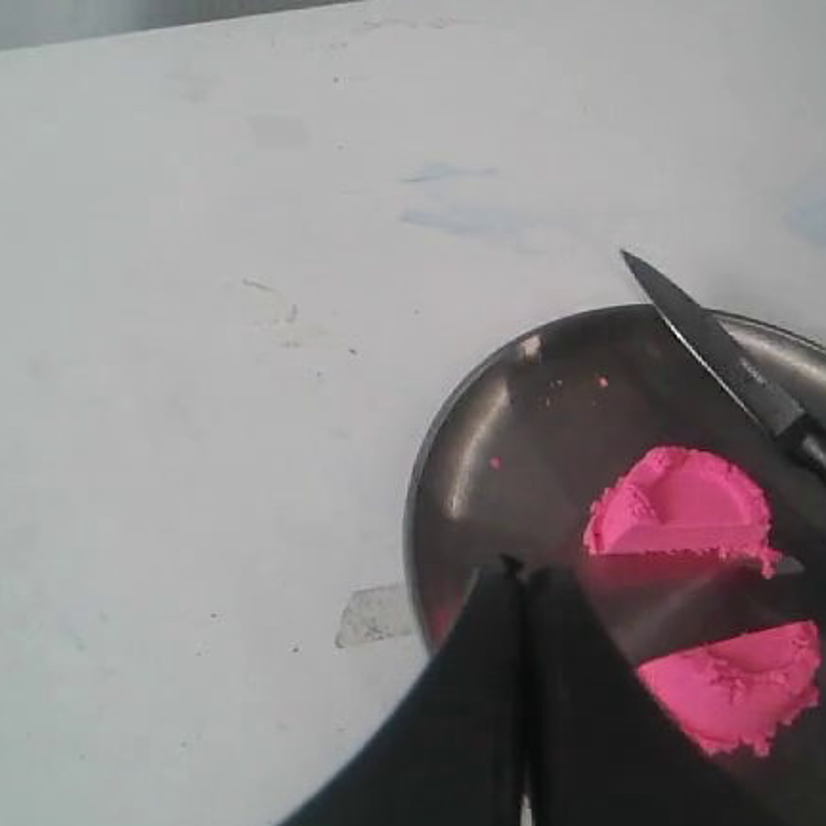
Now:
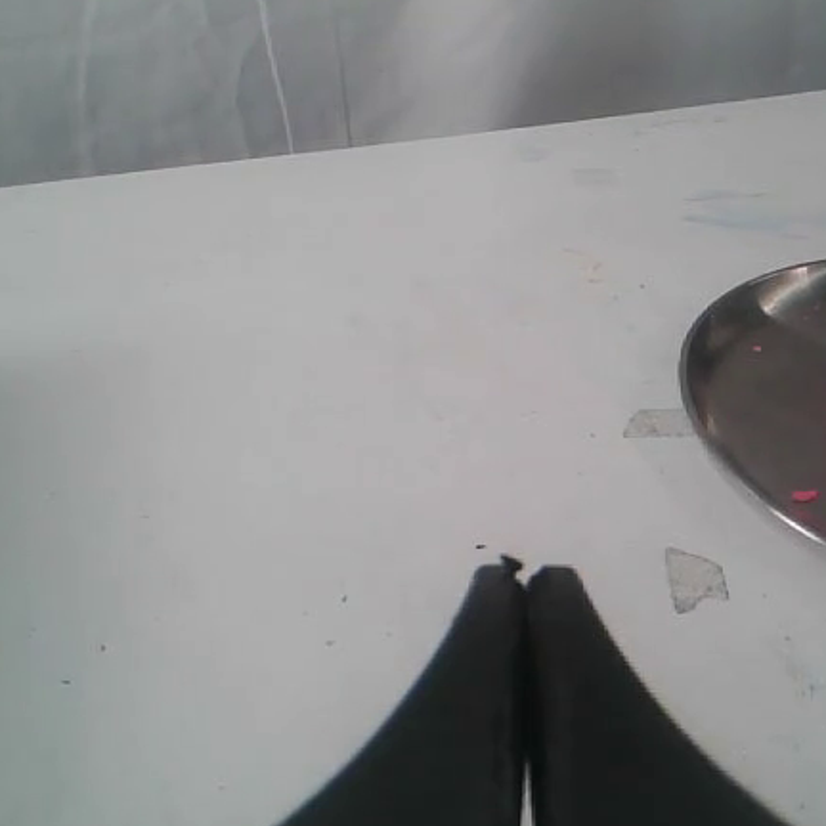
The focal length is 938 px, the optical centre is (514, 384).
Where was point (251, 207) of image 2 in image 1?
out of view
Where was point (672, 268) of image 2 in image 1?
[389, 312]
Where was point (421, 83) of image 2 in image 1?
out of view
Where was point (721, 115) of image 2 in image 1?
[439, 14]
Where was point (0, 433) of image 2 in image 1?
out of view
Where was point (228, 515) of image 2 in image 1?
out of view
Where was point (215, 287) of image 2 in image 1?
out of view
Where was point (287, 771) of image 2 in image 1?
out of view
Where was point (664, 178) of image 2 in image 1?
[373, 137]
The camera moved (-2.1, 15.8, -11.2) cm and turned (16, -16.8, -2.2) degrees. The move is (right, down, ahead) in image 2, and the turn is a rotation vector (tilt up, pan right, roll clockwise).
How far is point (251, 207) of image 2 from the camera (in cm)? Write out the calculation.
Same point in image 1: out of view, so can't triangulate
Depth ≈ 64.1 cm
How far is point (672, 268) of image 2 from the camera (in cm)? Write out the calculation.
Same point in image 1: (389, 312)
Lens distortion: small
Corrected for the turn = (389, 312) rotated by (-16, 16.8, 2.2) degrees = (666, 579)
Disparity in y = 579 − 268 = 311 px
Pixels from centre = 579 − 384 = 195 px
Depth = (focal length × move down − pixels from centre × move ahead) / disparity = (938 × 15.8 − 195 × (-11.2)) / 311 = (14820.4 − (-2184)) / 311 = 17004.4 / 311 = 54.7 cm
